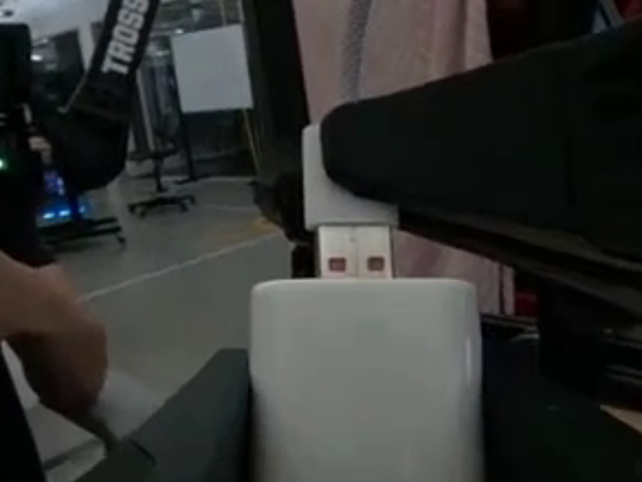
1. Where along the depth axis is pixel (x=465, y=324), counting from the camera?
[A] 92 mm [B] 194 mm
A
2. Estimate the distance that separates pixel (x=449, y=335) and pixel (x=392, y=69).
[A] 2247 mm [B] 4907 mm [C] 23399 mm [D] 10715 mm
A
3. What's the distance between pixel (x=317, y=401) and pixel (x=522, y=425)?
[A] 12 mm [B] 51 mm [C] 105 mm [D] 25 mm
D
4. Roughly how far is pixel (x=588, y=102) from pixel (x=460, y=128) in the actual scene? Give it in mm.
18 mm
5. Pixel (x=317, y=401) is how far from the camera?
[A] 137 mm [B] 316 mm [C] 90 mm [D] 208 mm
C
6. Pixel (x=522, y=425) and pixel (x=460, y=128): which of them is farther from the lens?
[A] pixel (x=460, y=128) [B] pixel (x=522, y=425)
A
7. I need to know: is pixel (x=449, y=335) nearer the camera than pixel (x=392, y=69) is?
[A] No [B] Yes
B
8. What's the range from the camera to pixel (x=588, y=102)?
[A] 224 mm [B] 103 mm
B
